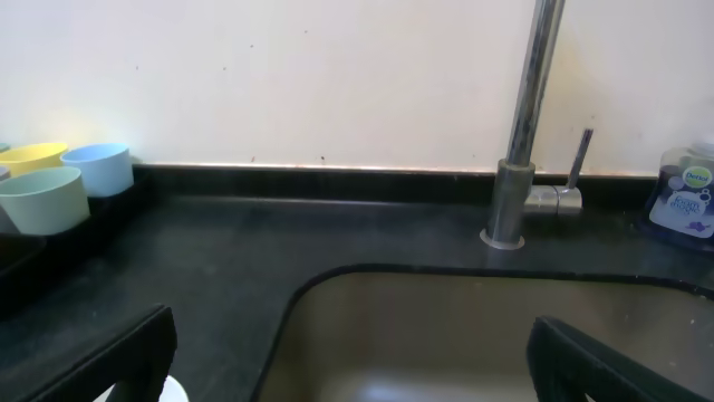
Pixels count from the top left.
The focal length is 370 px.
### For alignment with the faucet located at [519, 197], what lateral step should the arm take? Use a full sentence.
The lateral move that lines the hand up with the faucet located at [519, 197] is 0.165 m to the right.

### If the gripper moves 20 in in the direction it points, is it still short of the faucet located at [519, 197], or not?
no

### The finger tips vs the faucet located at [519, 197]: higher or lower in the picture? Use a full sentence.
The finger tips are lower in the picture.

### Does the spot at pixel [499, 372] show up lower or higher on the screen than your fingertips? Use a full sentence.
The spot at pixel [499, 372] is lower in the shot.

